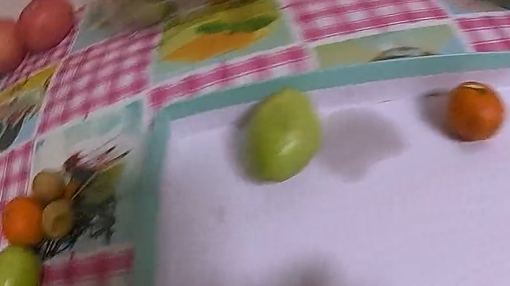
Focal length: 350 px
How broad is the green fruit at (282, 143), in millimetres? 42 mm.
Need depth of the white tray at (379, 260) from the camera. I need it in millimetres. 166 mm.
Kindly provide the distance between the white tray at (379, 260) and the orange at (475, 112). I need it in millimetres. 97 mm.
